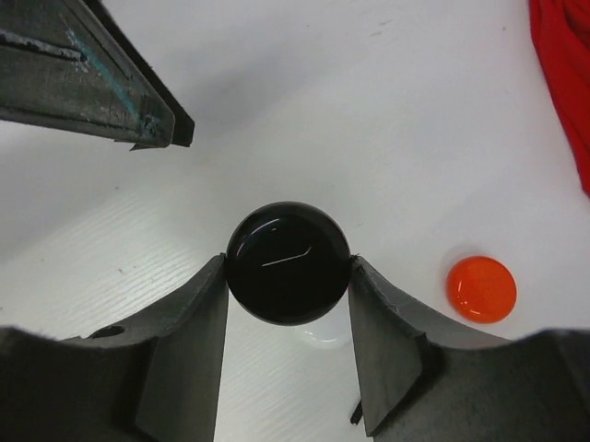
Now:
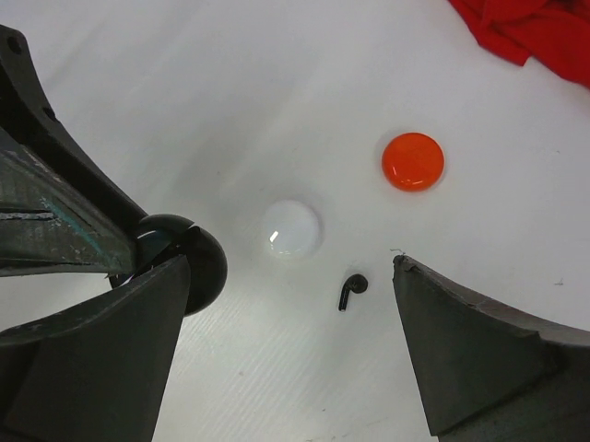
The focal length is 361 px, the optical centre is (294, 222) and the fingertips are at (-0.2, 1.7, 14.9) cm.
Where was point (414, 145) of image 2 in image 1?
[489, 274]
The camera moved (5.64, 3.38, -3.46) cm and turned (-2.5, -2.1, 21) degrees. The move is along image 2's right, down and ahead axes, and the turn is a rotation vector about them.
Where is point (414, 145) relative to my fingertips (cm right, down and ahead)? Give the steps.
In image 1: (489, 274)
Lens distortion: small
With the camera's turn undone = (489, 274) rotated by (2.5, 2.1, -21) degrees = (509, 182)
Shift in x = 509 - 414 = 95 px
Pixels from centre = 509 - 294 = 215 px
Depth = (focal length · move right - pixels from centre · move ahead) / shift = (361 · 5.64 - 215 · (-3.46)) / 95 = (2036.04 - (-743.9)) / 95 = 2779.94 / 95 = 29.3 cm
Right of the camera = (x - centre x) · depth / focal length = (414 - 294) · 29.3 / 361 = 9.7 cm
Down from the camera = (y - centre y) · depth / focal length = (145 - 222) · 29.3 / 361 = -6.2 cm
From the fingertips = (right, down, depth) - fingertips = (9.7, -6.2, 29.3) - (-0.2, 1.7, 14.9) = (9.9, -7.9, 14.4) cm
Is that point where the fingertips would close? no
